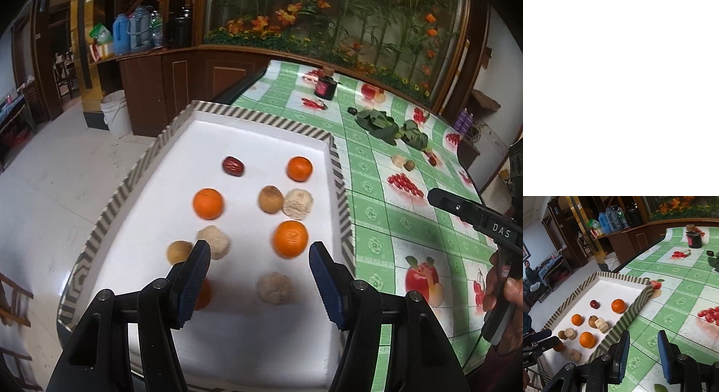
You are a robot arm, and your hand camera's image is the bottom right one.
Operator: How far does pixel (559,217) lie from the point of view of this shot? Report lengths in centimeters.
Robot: Approximately 285.0 centimeters.
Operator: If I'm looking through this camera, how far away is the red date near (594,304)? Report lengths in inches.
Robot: Maybe 12.8 inches.
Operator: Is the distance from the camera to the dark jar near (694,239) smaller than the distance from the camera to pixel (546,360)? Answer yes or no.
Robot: No.
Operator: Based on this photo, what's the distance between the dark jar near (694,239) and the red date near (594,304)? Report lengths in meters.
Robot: I get 0.412 meters.
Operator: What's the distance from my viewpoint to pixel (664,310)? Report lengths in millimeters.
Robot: 238 millimeters, roughly.
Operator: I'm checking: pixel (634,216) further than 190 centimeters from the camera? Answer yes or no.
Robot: No.
